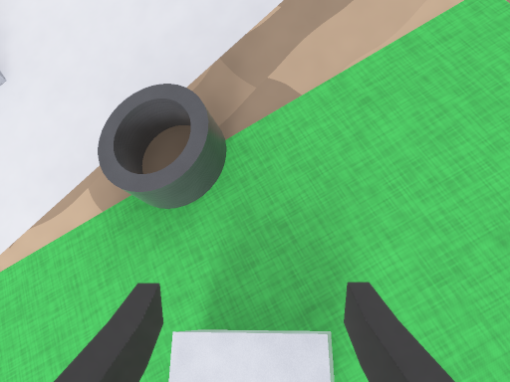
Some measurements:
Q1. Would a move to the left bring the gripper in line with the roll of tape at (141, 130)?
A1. yes

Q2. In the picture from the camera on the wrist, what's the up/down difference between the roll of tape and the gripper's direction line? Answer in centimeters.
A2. 2.9 up

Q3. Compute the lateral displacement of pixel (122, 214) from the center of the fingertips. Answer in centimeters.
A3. 13.1 left

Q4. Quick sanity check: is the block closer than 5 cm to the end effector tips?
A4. no

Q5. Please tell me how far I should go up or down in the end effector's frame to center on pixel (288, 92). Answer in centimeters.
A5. 6.6 up

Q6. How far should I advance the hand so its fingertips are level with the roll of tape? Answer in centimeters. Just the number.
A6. 24.6

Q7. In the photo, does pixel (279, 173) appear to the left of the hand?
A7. no

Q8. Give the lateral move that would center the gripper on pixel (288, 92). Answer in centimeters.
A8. 3.5 right

